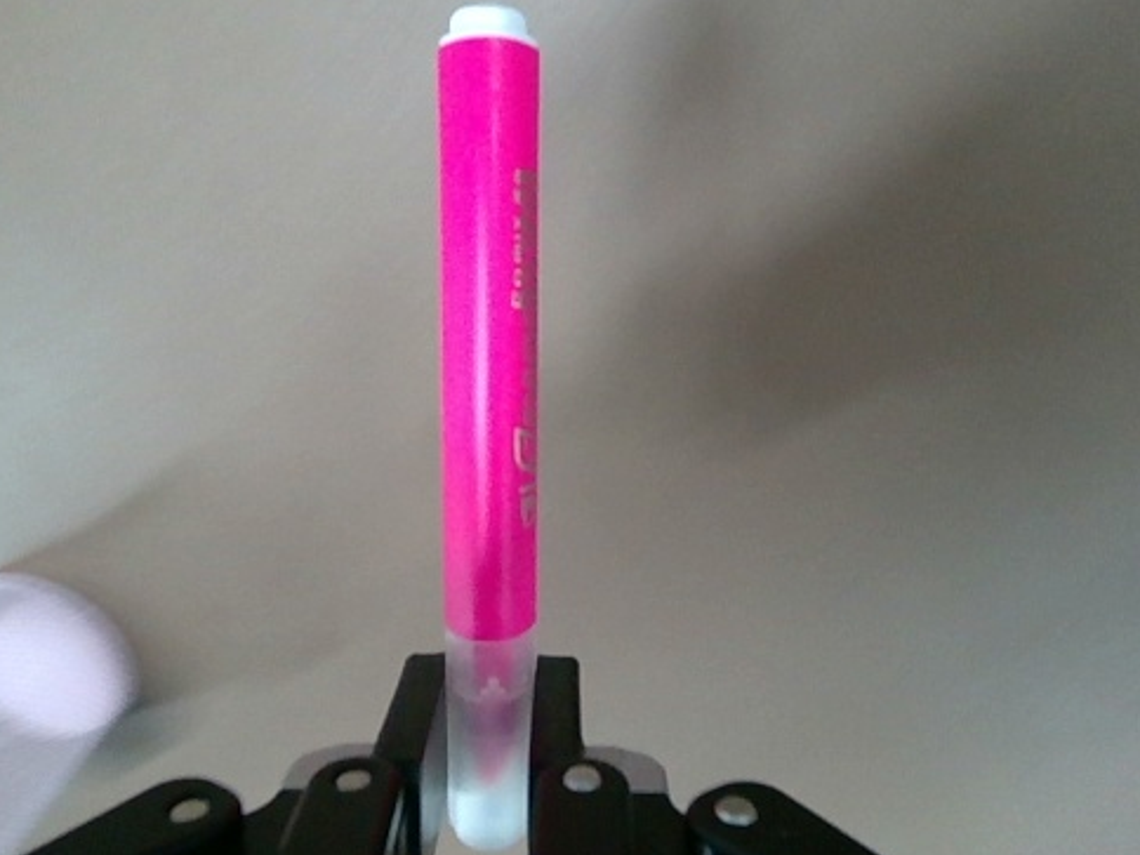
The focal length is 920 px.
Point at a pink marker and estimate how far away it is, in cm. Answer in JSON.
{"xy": [488, 55], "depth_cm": 11.9}
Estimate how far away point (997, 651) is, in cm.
28.2
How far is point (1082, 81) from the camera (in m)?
0.209
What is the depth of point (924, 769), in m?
0.307
